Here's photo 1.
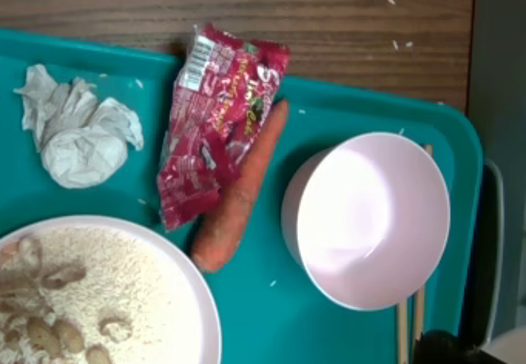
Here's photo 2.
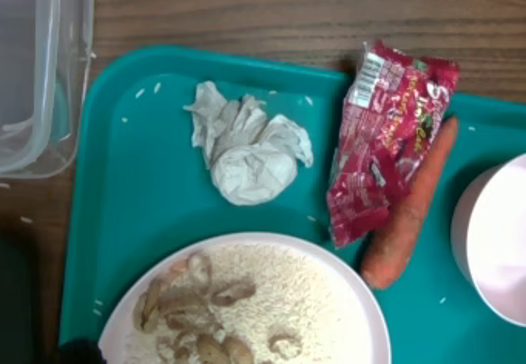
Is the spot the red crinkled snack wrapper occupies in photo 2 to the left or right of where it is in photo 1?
right
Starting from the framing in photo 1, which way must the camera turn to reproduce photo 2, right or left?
left
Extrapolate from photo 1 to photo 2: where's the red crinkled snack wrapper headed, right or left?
right
